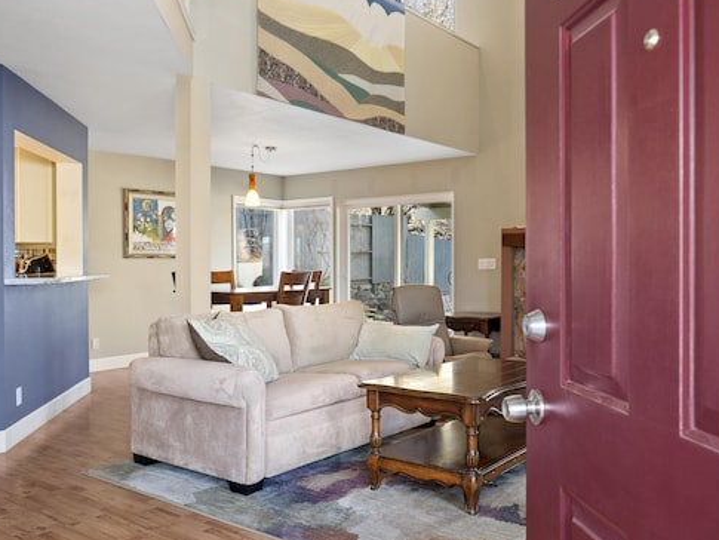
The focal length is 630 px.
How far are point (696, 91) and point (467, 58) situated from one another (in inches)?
265

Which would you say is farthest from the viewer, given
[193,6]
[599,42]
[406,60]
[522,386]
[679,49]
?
[406,60]

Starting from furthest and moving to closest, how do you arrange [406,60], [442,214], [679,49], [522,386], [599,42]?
[442,214], [406,60], [522,386], [599,42], [679,49]

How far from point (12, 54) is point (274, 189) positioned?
5309 mm

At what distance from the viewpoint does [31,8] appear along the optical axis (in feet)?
10.3

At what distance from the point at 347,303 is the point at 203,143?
5.33 ft

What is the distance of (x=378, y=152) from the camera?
7035 mm

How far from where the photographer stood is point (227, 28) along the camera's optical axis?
4.36m

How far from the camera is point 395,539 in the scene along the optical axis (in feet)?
8.71

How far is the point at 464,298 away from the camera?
740 centimetres

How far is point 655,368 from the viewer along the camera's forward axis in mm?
698

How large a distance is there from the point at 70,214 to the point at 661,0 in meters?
5.75

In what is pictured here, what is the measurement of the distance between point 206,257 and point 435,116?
3.23 metres

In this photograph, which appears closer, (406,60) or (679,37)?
(679,37)

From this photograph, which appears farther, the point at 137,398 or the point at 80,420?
the point at 80,420

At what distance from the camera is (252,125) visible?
5.59 meters

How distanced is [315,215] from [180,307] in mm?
4917

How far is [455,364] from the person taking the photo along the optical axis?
395 centimetres

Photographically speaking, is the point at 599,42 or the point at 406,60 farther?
the point at 406,60

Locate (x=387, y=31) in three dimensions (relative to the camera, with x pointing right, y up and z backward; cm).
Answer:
(26, 218, -579)

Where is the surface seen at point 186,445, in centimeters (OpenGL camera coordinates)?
(-95, -96, -345)

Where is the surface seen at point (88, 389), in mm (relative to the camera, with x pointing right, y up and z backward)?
(-2504, -1102, -5817)

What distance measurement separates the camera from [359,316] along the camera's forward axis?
16.1ft
